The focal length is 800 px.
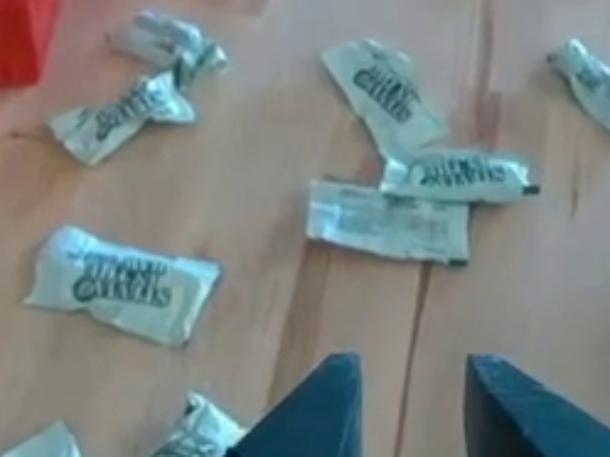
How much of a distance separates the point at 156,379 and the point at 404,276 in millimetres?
94

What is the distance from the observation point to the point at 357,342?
273mm

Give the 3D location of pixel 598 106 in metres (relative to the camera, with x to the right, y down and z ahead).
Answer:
(0.126, -0.052, 0.339)

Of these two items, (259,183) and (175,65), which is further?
(175,65)

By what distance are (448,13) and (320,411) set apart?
0.316 m

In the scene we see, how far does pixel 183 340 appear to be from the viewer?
268 millimetres

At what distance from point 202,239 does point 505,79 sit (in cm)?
15.2

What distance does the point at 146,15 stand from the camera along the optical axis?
1.128 ft

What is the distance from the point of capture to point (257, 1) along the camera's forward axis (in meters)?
0.367

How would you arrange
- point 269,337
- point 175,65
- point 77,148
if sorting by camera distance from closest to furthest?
point 269,337
point 77,148
point 175,65

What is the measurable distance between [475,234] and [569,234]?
3.7 cm

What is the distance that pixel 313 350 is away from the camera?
271mm

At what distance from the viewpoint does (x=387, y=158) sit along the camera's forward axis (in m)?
0.316

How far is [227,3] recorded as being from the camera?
14.35 inches

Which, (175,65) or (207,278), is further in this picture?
(175,65)

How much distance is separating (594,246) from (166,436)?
0.172 metres

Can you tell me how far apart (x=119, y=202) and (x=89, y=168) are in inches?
0.78

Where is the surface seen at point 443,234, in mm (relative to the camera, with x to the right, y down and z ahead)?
(52, 2, 296)

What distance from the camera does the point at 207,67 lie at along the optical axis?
1.098 ft

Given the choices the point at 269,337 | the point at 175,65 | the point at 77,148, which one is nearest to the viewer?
the point at 269,337

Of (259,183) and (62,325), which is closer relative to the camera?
(62,325)

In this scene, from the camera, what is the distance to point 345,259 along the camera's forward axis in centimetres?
29.2

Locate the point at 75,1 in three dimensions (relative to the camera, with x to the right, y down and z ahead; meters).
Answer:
(-0.099, -0.099, 0.359)
